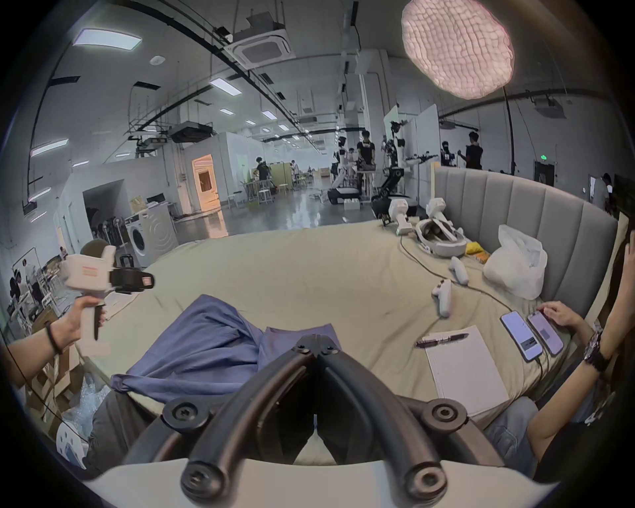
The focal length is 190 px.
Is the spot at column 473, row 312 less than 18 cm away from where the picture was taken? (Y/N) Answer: N
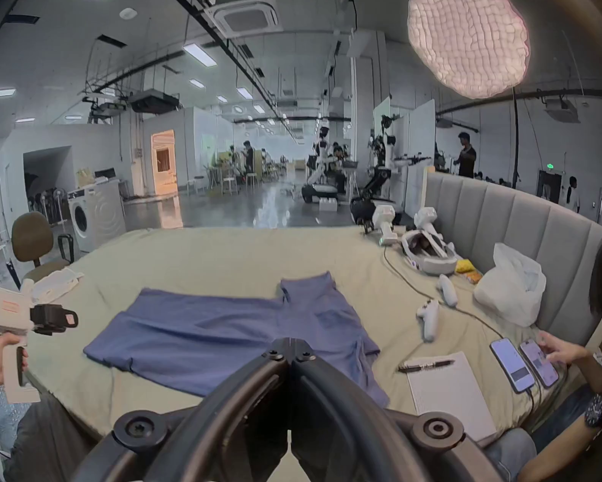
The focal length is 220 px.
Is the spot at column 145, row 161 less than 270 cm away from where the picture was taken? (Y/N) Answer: N
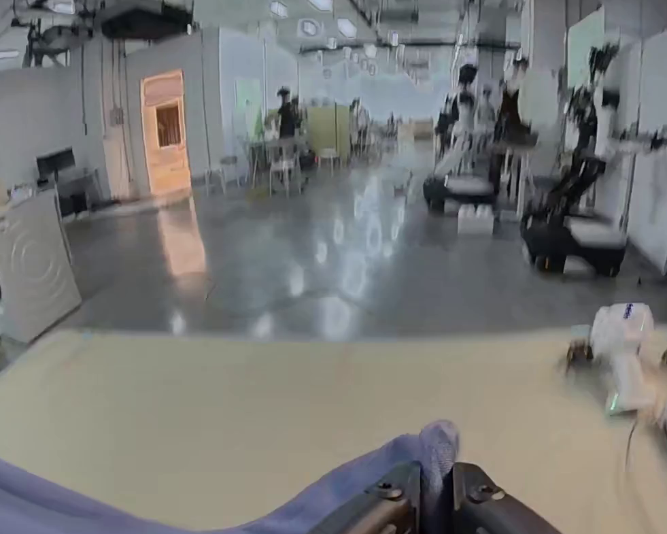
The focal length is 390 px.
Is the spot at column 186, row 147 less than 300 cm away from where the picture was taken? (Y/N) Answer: N
